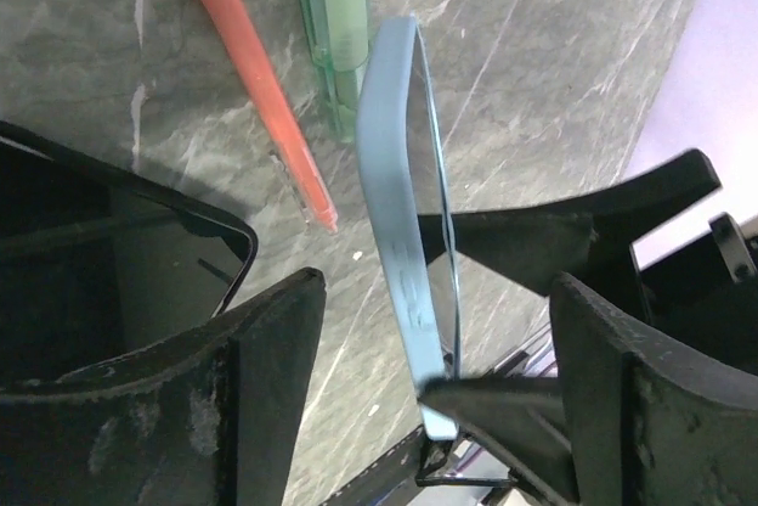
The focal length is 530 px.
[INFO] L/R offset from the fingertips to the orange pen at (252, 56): 6.2cm to the left
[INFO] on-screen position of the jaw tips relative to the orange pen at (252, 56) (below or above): below
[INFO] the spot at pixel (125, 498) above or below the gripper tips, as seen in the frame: below
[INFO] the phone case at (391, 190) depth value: 11.9cm
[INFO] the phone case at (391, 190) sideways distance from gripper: 0.9cm to the left
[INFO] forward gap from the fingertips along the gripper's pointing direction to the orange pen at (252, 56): 6.9cm
